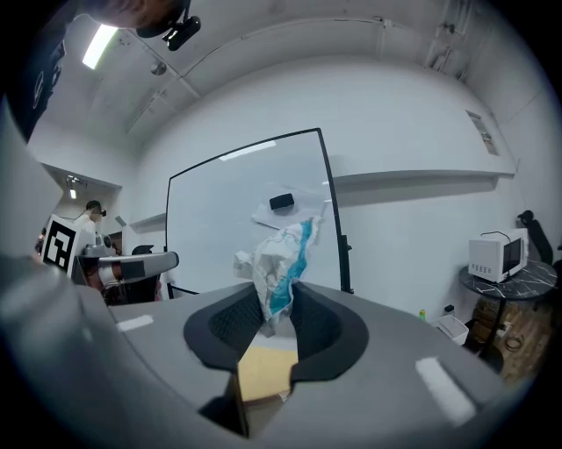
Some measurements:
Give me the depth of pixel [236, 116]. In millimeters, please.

1024

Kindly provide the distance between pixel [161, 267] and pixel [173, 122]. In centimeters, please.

254.5

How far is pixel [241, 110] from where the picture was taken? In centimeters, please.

101.7

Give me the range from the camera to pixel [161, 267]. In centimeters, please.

13.5

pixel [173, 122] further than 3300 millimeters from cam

No.

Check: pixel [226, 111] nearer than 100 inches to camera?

Yes.

